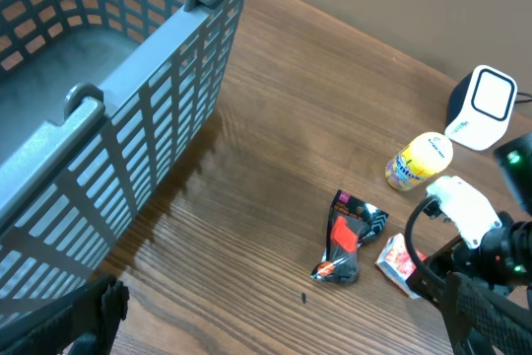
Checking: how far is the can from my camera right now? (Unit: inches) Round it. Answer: 17 inches
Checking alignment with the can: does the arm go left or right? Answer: right
